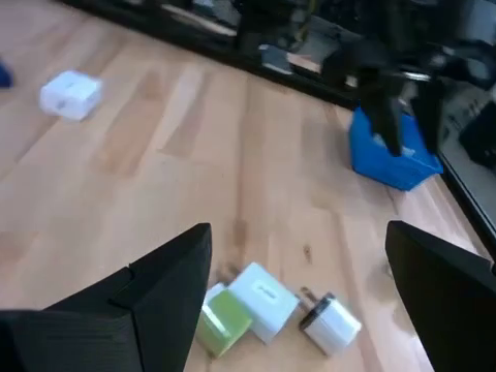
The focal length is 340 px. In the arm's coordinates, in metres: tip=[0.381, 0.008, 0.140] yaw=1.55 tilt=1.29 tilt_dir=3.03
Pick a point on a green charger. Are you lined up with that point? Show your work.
Green charger: at (226, 320)
Going straight down, the gripper lands: below the image
Offset right in the image ≈ -0.002 m
Offset up in the image ≈ 0.040 m
Image right, in the arm's axes = (cos(yaw), sin(yaw)) = (cos(1.55), sin(1.55)) = (0.021, 1.000)
Image up, in the arm's axes = (-sin(yaw), cos(yaw)) = (-1.000, 0.021)
Move = offset right × image right + offset up × image up = -0.002 × (0.021, 1.000) + 0.040 × (-1.000, 0.021) = (-0.040, -0.001) m
Goal = tip + move = (0.381, 0.008) + (-0.040, -0.001) = (0.341, 0.007) m
Distance to move = √((-0.040)² + (-0.001)²) = 0.040 m
Lined up (within 0.02 m)? 0.040 ≥ 0.02, so no
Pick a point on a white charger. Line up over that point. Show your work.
White charger: at (270, 301)
Going straight down, the gripper lands: below the image
Offset right in the image ≈ 0.029 m
Offset up in the image ≈ 0.064 m
Image right, in the arm's axes = (cos(yaw), sin(yaw)) = (cos(1.55), sin(1.55)) = (0.021, 1.000)
Image up, in the arm's axes = (-sin(yaw), cos(yaw)) = (-1.000, 0.021)
Move = offset right × image right + offset up × image up = 0.029 × (0.021, 1.000) + 0.064 × (-1.000, 0.021) = (-0.063, 0.030) m
Goal = tip + move = (0.381, 0.008) + (-0.063, 0.030) = (0.318, 0.038) m
Distance to move = √((-0.063)² + 0.030²) = 0.070 m
Lined up before the move (within 0.02 m)? 0.070 ≥ 0.02, so no
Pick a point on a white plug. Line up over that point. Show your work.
White plug: at (69, 96)
Going straight down, the gripper lands: below the image
Offset right in the image ≈ -0.183 m
Offset up in the image ≈ 0.226 m
Image right, in the arm's axes = (cos(yaw), sin(yaw)) = (cos(1.55), sin(1.55)) = (0.021, 1.000)
Image up, in the arm's axes = (-sin(yaw), cos(yaw)) = (-1.000, 0.021)
Move = offset right × image right + offset up × image up = -0.183 × (0.021, 1.000) + 0.226 × (-1.000, 0.021) = (-0.230, -0.178) m
Goal = tip + move = (0.381, 0.008) + (-0.230, -0.178) = (0.151, -0.170) m
Distance to move = √((-0.230)² + (-0.178)²) = 0.291 m
Lined up before the move (within 0.02 m)? 0.291 ≥ 0.02, so no
